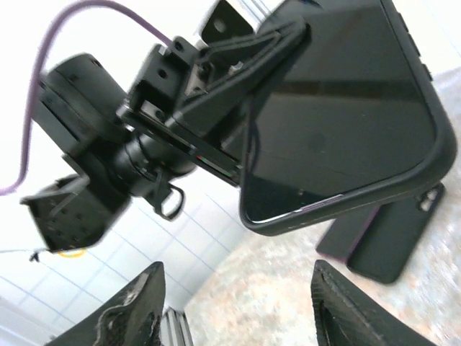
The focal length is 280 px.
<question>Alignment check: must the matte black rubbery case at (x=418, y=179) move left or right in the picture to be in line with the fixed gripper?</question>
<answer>Left.</answer>
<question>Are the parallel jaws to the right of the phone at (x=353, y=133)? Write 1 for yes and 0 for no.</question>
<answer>0</answer>
